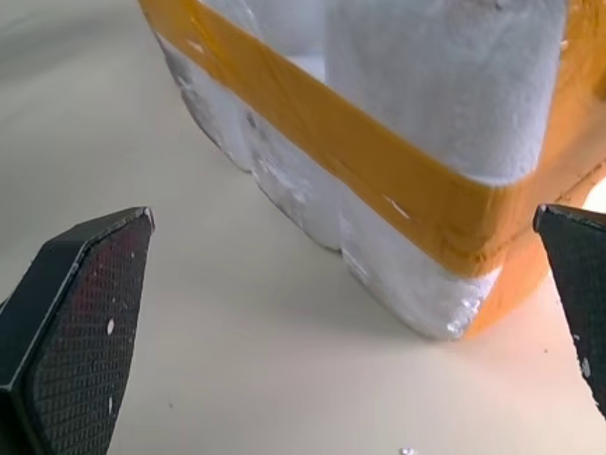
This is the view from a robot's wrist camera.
The depth at the surface at x=360, y=97 is 16 centimetres.
The camera's distance to the surface at x=479, y=406 comes out to 23 centimetres.
The camera's distance to the surface at x=584, y=7 comes out to 10 centimetres.
The surface at x=339, y=364 appears at a camera distance of 25 centimetres.
Between the surface at x=207, y=4 and the surface at x=360, y=97, the distance is 9 centimetres.
Comparing the surface at x=207, y=4 and the surface at x=241, y=346, the smaller distance from the camera belongs to the surface at x=207, y=4.
The distance of the surface at x=479, y=406 from the surface at x=363, y=370 is about 5 centimetres.
